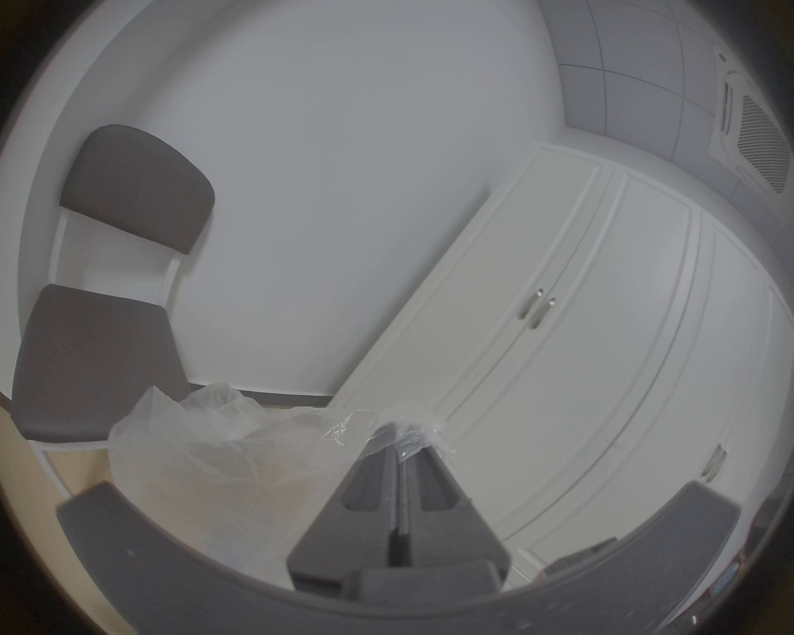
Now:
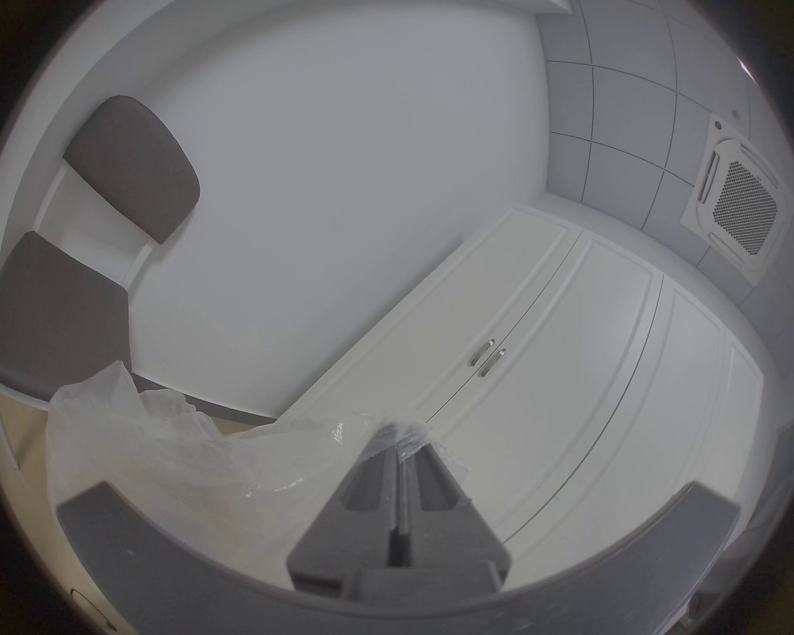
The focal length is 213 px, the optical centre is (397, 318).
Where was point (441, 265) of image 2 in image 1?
[474, 218]
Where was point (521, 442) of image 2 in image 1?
[578, 394]
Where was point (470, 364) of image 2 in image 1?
[520, 317]
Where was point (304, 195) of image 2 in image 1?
[319, 172]
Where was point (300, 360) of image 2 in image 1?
[346, 336]
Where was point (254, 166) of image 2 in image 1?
[262, 154]
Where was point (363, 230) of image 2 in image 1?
[387, 195]
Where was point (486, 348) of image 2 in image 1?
[535, 299]
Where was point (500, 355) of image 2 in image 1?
[550, 305]
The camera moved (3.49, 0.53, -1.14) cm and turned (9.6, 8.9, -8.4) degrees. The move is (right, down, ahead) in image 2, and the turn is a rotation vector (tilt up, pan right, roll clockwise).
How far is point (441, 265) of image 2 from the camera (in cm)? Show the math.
In image 1: (474, 218)
Lens distortion: too large to triangulate
Estimated depth ≈ 86.6 cm
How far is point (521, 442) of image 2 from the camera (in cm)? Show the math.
In image 1: (578, 394)
Lens distortion: too large to triangulate
Estimated depth ≈ 46.6 cm
